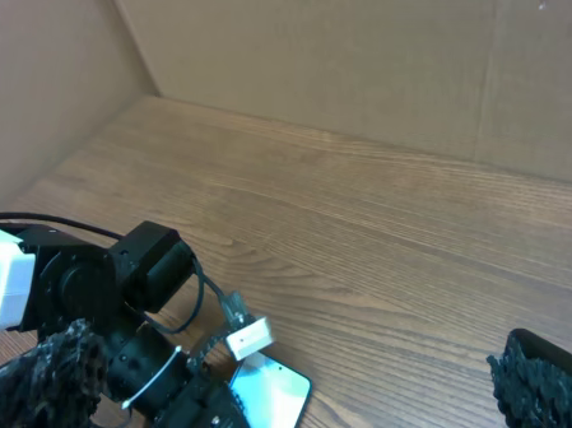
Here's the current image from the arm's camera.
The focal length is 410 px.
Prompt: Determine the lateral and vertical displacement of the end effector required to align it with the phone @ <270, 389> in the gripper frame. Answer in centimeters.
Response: The gripper should go 3.8 cm left and 26.2 cm down.

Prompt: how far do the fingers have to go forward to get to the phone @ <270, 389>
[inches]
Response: Estimated 8.3 in.

